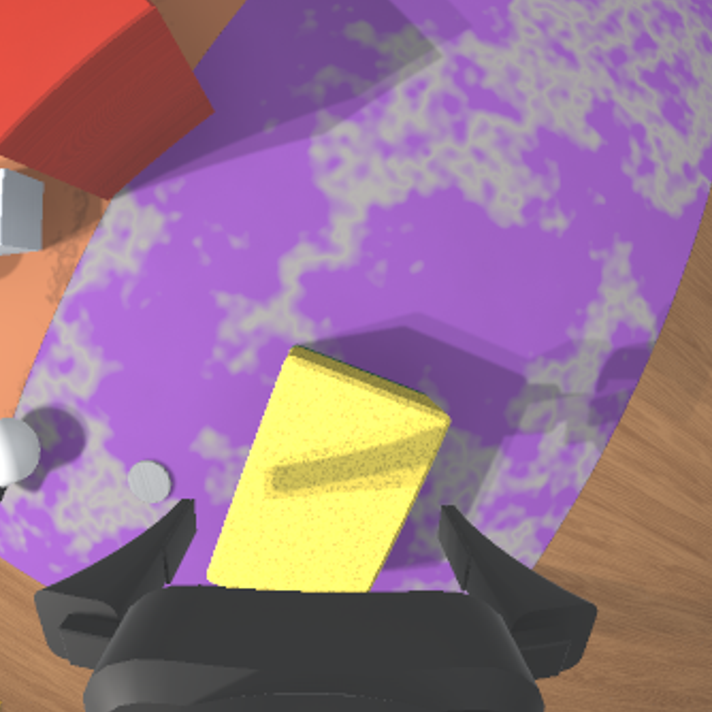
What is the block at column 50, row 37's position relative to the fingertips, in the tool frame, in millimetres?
left 74, up 143 and back 24
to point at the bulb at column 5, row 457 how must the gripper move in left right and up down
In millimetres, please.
left 134 and up 4
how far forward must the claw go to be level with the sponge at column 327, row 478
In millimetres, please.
22
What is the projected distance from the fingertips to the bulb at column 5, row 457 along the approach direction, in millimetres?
33
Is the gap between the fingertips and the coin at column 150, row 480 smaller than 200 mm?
Yes
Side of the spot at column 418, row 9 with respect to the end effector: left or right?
right
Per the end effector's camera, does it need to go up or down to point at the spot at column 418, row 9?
up
